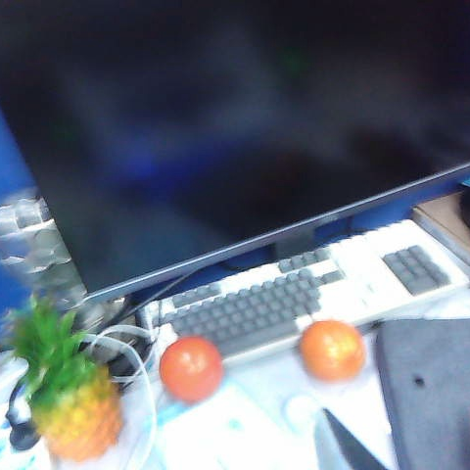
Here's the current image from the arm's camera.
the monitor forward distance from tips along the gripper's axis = 364 mm
